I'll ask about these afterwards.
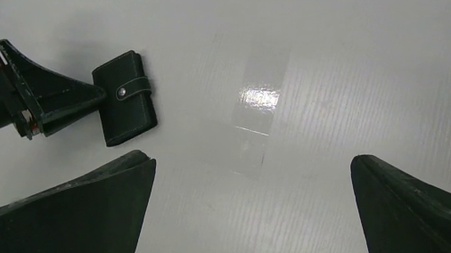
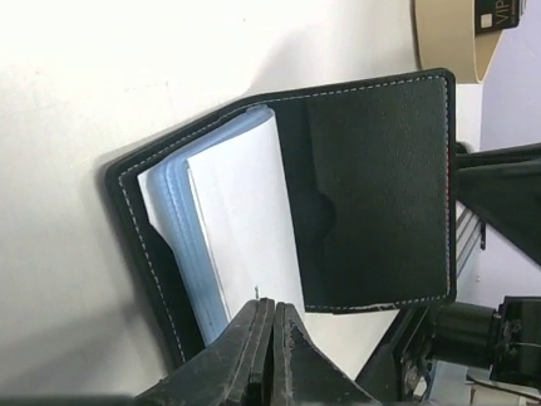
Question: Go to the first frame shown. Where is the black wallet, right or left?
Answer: left

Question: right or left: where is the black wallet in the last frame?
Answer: right

